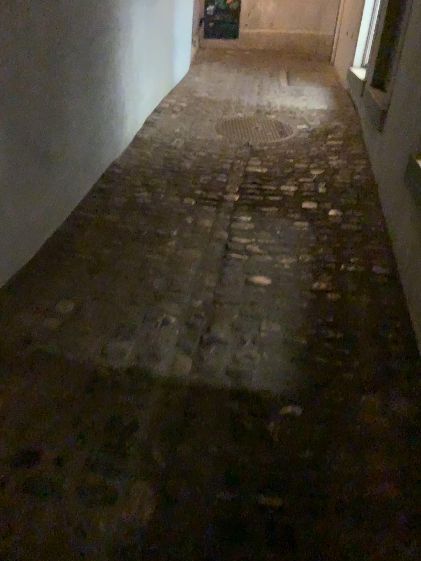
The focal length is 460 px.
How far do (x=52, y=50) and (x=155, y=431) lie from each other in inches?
69.8

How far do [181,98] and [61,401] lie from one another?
4074mm

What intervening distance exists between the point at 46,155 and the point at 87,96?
65cm

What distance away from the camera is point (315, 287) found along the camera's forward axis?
2.03 m

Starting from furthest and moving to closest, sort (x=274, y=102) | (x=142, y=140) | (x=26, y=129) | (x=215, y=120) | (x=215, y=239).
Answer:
(x=274, y=102), (x=215, y=120), (x=142, y=140), (x=215, y=239), (x=26, y=129)

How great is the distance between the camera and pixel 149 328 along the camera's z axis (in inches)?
70.1

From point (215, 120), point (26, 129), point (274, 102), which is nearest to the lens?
point (26, 129)

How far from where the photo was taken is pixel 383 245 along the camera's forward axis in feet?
7.62

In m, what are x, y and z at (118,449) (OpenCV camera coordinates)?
(-0.26, 0.50, 1.33)

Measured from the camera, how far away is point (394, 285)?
2.02 m

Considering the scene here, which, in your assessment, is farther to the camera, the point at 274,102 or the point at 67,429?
the point at 274,102

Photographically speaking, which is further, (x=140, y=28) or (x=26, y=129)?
(x=140, y=28)

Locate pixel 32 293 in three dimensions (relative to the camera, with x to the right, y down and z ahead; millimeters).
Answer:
(-723, 79, 1898)

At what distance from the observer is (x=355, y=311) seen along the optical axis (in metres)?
1.87

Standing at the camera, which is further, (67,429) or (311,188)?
(311,188)

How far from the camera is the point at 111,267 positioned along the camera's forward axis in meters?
2.10

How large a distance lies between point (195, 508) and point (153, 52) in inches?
158

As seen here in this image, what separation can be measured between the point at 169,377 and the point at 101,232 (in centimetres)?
104

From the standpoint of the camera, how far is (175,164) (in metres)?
3.22

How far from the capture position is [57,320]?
5.83 feet

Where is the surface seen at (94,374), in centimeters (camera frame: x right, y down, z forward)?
(-39, 34, 157)

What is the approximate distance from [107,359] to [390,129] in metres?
2.10

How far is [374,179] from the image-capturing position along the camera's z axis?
2934 millimetres
